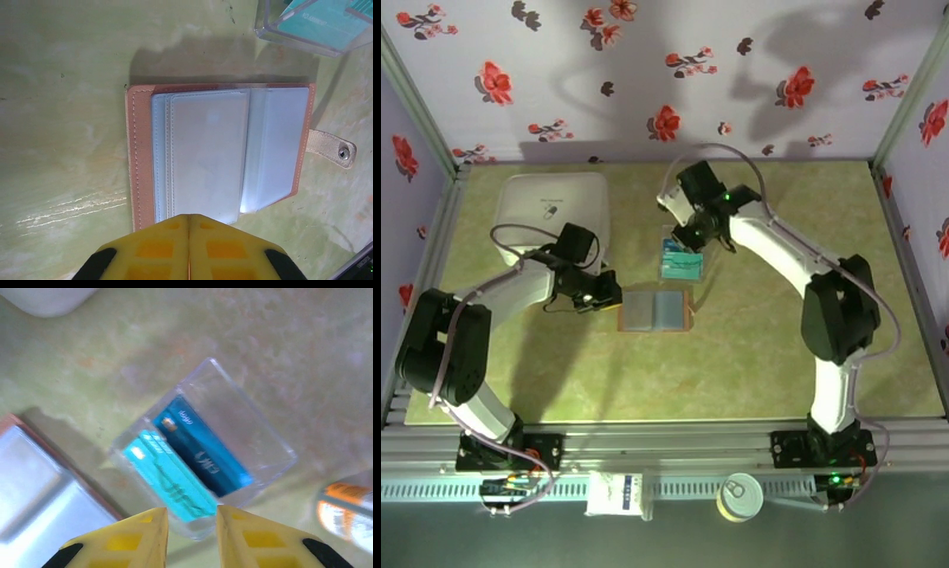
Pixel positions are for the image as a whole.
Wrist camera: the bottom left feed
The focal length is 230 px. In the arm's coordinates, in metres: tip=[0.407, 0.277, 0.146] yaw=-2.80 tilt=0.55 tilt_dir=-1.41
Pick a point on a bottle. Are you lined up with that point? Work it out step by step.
Bottle: at (344, 513)
Spot straight below the gripper: (179, 486)
Offset right in the image ≈ 0.146 m
Offset up in the image ≈ -0.029 m
Image right, in the arm's axes = (cos(yaw), sin(yaw)) = (cos(-2.80), sin(-2.80)) = (-0.942, -0.335)
Image up, in the arm's axes = (-sin(yaw), cos(yaw)) = (0.335, -0.942)
Move = offset right * image right + offset up * image up = 0.146 * (-0.942, -0.335) + (-0.029) * (0.335, -0.942) = (-0.147, -0.022) m
Target = tip + move = (0.407, 0.277) + (-0.147, -0.022) = (0.260, 0.255) m
Distance to move = sqrt((-0.147)^2 + (-0.022)^2) = 0.149 m
Lined up (within 0.02 m)? 0.149 >= 0.02, so no
